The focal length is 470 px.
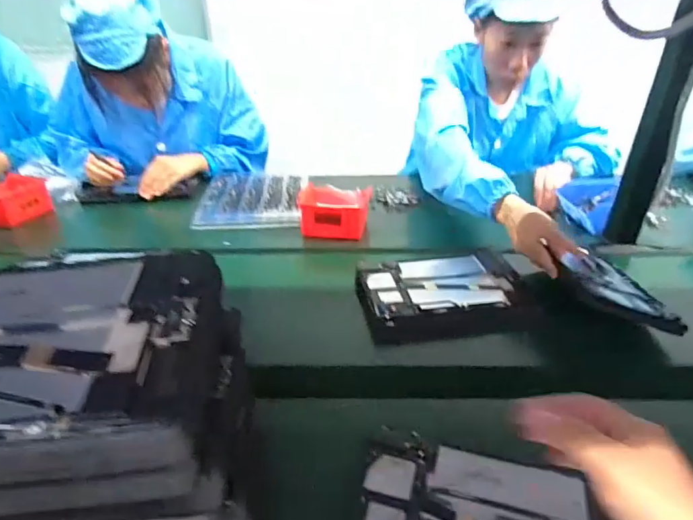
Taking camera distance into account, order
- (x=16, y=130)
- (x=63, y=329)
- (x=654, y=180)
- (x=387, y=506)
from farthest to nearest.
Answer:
(x=16, y=130) > (x=654, y=180) > (x=387, y=506) > (x=63, y=329)

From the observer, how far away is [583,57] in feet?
3.439

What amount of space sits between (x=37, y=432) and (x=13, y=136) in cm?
129.1

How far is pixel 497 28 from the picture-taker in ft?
3.120

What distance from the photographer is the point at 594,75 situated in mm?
1052

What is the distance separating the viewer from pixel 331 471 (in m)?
0.432

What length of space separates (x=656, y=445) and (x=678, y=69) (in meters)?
0.660

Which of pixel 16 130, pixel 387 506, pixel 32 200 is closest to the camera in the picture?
pixel 387 506

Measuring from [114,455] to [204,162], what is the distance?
0.997 metres

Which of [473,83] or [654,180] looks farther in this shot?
[473,83]

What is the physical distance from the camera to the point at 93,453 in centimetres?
21.3

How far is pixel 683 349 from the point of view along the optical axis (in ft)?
5.722

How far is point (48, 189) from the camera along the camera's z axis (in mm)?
1000

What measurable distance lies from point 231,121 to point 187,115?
10.5cm

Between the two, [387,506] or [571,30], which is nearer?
[387,506]

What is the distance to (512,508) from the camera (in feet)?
1.344

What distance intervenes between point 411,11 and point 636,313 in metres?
1.533

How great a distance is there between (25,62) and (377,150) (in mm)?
1287

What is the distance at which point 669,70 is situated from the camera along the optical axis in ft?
2.318

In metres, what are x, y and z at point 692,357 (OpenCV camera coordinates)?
(1.243, 0.355, 1.715)

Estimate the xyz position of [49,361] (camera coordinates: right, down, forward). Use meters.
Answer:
(-0.159, 0.054, 0.246)

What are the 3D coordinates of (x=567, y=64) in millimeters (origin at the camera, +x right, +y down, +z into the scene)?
(480, -424, 1071)

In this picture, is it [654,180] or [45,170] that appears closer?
[654,180]
